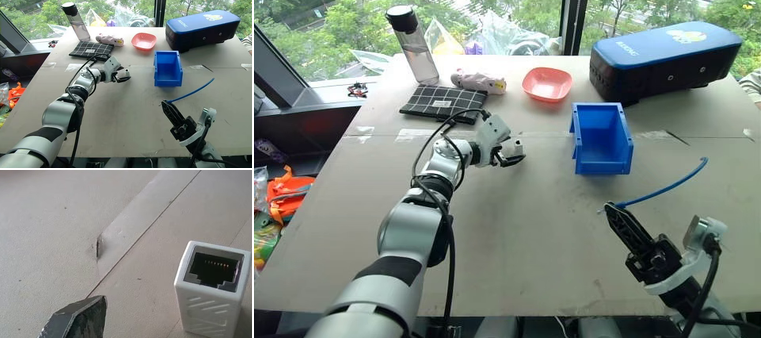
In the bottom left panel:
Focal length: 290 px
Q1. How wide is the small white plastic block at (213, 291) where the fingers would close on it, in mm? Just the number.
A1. 23

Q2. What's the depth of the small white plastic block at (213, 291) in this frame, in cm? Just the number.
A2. 9.2

